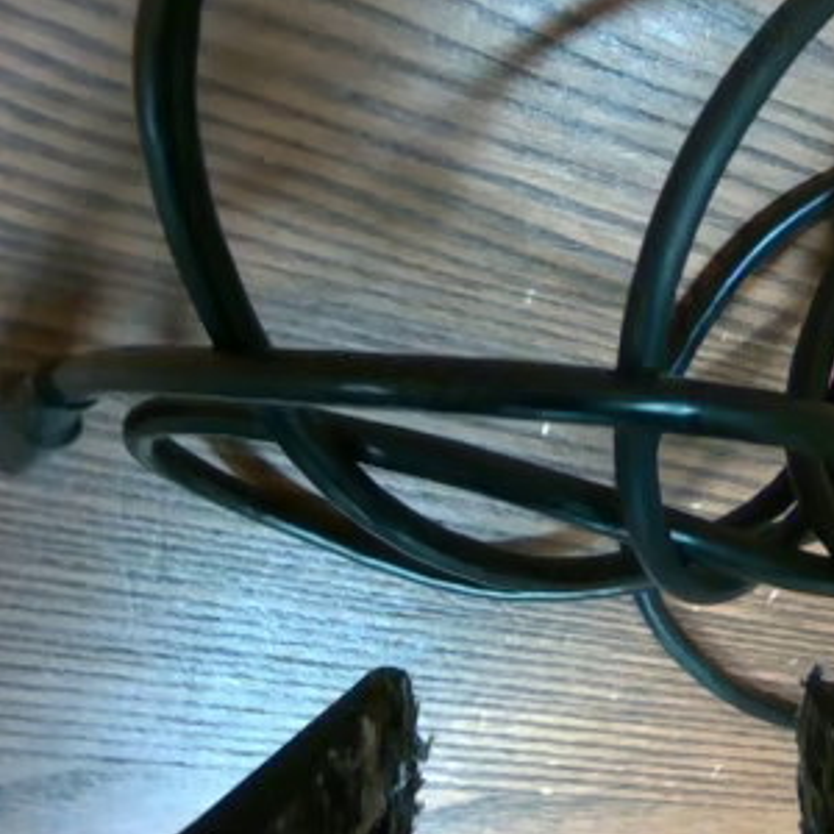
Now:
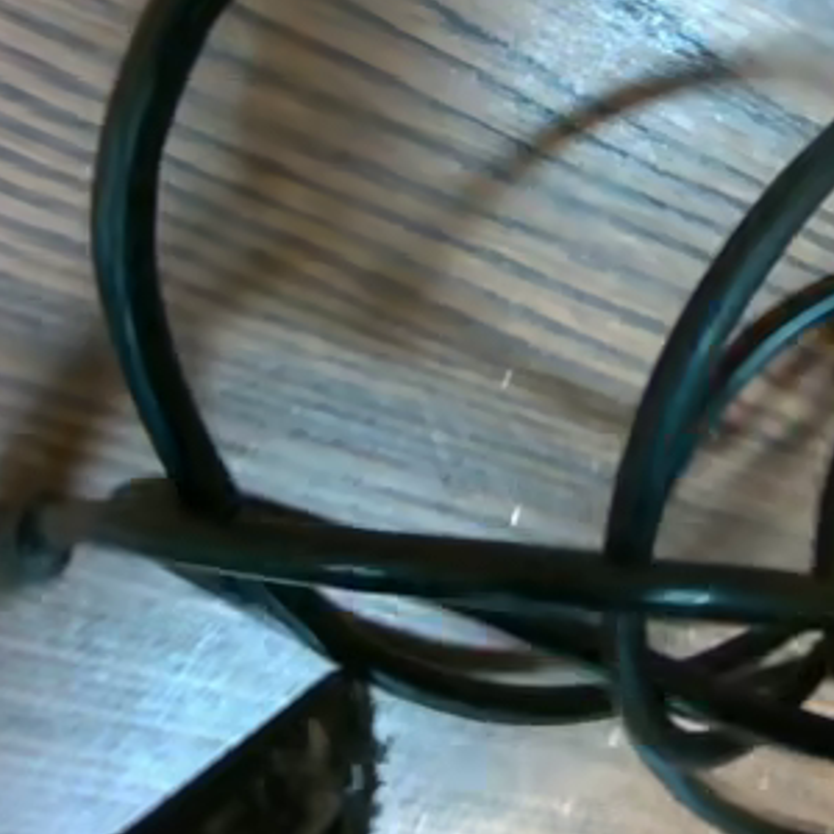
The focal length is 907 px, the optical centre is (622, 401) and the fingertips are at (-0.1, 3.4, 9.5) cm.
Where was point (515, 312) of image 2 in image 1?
[531, 233]
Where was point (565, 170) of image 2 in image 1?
[567, 94]
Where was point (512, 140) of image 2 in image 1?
[514, 68]
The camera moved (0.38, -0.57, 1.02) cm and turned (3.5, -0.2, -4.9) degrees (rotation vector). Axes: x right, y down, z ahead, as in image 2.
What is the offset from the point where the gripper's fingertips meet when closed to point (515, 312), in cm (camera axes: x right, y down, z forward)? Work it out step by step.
Same point in image 1: (531, 233)
Lens distortion: small
Corrected for the turn = (531, 233) rotated by (-3.5, 0.2, 4.9) degrees = (547, 283)
Shift in x = 547 − 515 = 32 px
Pixels from centre = 547 − 622 = -75 px
Depth = (focal length × move right − pixels from centre × move ahead) / shift = (907 × 0.38 − (-75) × 1.02) / 32 = (344.66 − (-76.5)) / 32 = 421.16 / 32 = 13.2 cm
Right of the camera = (x − centre x) × depth / focal length = (515 − 622) × 13.2 / 907 = -1.6 cm
Down from the camera = (y − centre y) × depth / focal length = (312 − 401) × 13.2 / 907 = -1.3 cm
Offset = (right, down, depth) − fingertips = (-1.6, -1.3, 13.2) − (-0.1, 3.4, 9.5) = (-1.5, -4.7, 3.7) cm
Would closing now pinch that exact spot? no
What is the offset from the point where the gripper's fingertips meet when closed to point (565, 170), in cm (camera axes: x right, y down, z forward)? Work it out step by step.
Same point in image 1: (567, 94)
Lens distortion: small
Corrected for the turn = (567, 94) rotated by (-3.5, 0.2, 4.9) degrees = (595, 151)
Shift in x = 595 − 565 = 30 px
Pixels from centre = 595 − 622 = -27 px
Depth = (focal length × move right − pixels from centre × move ahead) / shift = (907 × 0.38 − (-27) × 1.02) / 30 = (344.66 − (-27.54)) / 30 = 372.2 / 30 = 12.4 cm
Right of the camera = (x − centre x) × depth / focal length = (565 − 622) × 12.4 / 907 = -0.8 cm
Down from the camera = (y − centre y) × depth / focal length = (170 − 401) × 12.4 / 907 = -3.2 cm
Offset = (right, down, depth) − fingertips = (-0.8, -3.2, 12.4) − (-0.1, 3.4, 9.5) = (-0.7, -6.6, 2.9) cm
Would closing now pinch that exact spot? no
